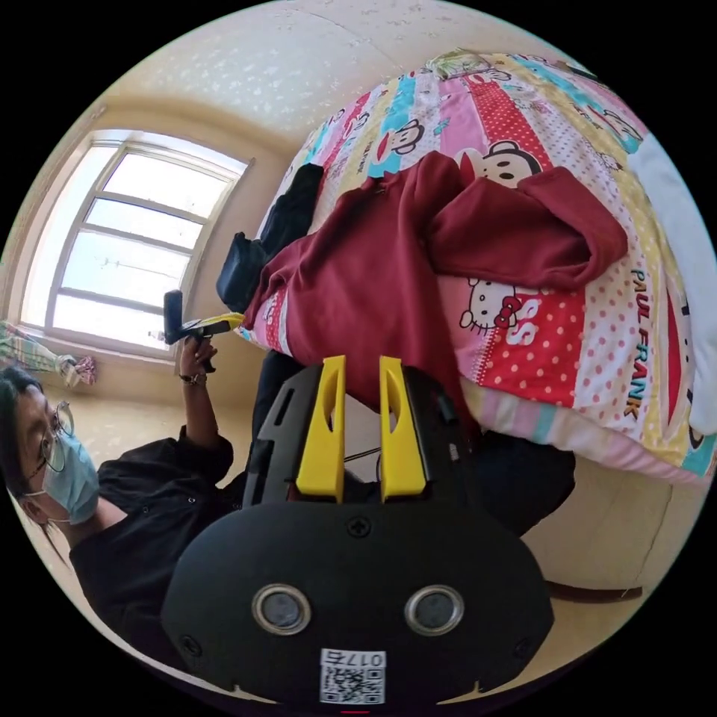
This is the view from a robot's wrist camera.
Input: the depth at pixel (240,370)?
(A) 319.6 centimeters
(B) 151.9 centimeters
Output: (B) 151.9 centimeters
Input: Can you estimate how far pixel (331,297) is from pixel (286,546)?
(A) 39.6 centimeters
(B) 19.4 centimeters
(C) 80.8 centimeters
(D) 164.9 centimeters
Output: (A) 39.6 centimeters
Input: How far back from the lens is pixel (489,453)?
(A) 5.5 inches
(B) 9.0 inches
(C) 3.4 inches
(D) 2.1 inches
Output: (B) 9.0 inches
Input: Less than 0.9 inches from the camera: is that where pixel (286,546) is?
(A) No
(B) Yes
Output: (A) No
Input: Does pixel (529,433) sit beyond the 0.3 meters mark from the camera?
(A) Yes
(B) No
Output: (B) No
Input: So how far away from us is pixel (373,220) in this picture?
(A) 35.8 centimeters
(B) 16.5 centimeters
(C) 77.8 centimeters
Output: (A) 35.8 centimeters
